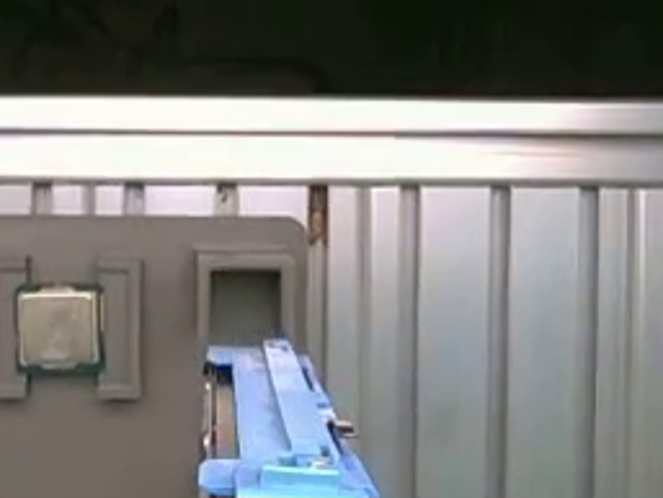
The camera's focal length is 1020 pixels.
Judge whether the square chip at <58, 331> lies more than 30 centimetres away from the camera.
Yes.
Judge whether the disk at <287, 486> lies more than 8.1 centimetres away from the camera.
Yes.
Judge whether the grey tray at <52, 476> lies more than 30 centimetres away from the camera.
Yes.
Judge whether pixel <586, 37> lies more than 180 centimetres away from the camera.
No.
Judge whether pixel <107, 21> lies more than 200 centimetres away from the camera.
No.
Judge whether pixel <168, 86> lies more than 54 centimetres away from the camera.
Yes.
